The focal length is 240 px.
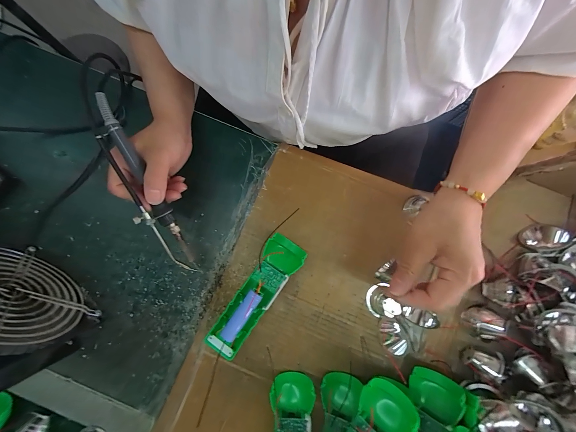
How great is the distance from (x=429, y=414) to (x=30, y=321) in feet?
1.347

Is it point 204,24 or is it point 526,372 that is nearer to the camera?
point 204,24

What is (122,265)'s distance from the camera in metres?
0.319

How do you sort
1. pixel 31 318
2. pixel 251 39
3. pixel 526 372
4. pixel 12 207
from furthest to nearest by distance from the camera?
pixel 12 207 → pixel 526 372 → pixel 31 318 → pixel 251 39

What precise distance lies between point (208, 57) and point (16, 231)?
0.311m

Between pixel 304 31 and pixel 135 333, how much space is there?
37.4 centimetres

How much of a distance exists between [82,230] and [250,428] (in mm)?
329

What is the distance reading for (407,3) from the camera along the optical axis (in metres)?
0.147

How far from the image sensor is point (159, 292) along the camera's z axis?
318 mm

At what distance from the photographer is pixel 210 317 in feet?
1.015

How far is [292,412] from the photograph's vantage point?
29.0 cm

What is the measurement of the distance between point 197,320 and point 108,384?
5.01 inches

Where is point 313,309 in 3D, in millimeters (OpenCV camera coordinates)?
(34, 123, 317)

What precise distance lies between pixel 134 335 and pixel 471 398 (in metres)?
0.383

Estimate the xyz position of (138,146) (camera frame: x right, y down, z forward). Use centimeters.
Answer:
(-16.1, -7.5, 26.0)

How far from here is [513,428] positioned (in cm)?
22.2

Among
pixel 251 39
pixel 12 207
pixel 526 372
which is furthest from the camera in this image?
pixel 12 207

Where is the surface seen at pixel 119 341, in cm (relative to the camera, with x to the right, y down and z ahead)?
(-21.3, 15.9, 30.6)

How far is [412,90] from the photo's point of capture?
205mm

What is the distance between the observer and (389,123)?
0.785 feet

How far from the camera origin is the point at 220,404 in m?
0.293

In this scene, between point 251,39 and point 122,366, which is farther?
point 122,366

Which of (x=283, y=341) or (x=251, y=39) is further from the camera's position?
(x=283, y=341)
